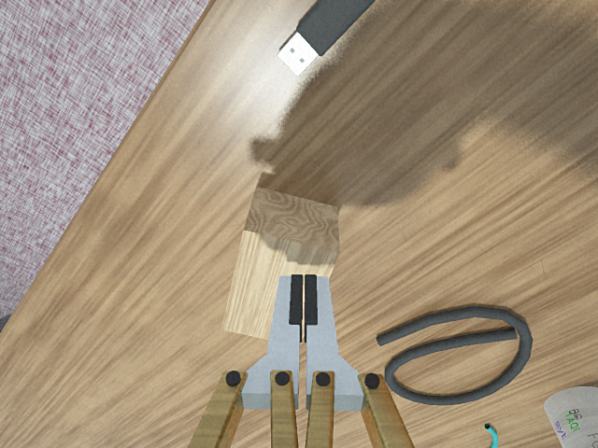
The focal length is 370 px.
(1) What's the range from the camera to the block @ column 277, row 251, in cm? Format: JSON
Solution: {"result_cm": 16.8}
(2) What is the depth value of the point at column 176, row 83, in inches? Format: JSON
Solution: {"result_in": 6.5}
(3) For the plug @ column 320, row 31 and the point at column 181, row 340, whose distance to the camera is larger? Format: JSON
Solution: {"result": "point at column 181, row 340"}
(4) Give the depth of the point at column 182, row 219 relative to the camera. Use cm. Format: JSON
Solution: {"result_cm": 20.7}
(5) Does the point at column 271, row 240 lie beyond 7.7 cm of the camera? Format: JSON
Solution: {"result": true}
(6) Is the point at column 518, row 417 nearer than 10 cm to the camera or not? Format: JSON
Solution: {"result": false}
